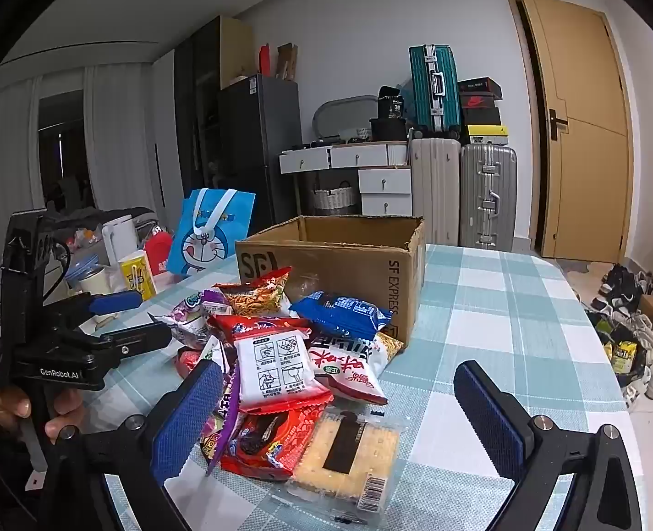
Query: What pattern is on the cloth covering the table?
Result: Checked
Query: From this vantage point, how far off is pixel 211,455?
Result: Approximately 16.9 cm.
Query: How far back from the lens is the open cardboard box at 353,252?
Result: The open cardboard box at 353,252 sits about 27.4 cm away.
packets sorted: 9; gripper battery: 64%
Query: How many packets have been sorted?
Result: 9 packets
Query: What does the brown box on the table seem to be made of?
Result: It seems to be made of cardboard.
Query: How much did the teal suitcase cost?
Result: Can't tell from the photo.
